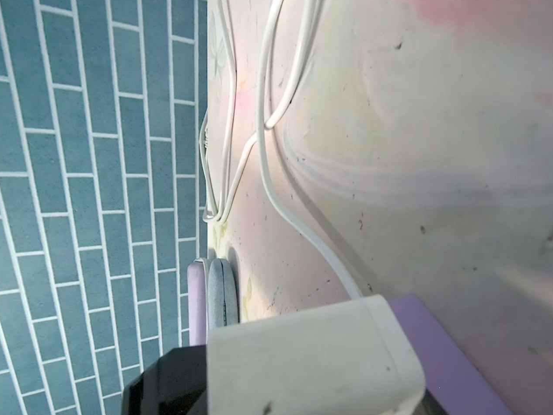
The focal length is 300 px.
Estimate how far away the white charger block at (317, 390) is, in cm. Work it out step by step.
Physical span ≈ 5.0 cm
Endpoints: (208, 413), (422, 369)
Span in pixels = √((422 - 208)² + (413 - 369)²) = 218 px
Distance from the camera = focal length × physical span / span in pixels = 300 × 5.0 / 218 = 6.9 cm
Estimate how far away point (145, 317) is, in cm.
63.8
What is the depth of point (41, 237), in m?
0.50
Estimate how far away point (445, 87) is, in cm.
11.7
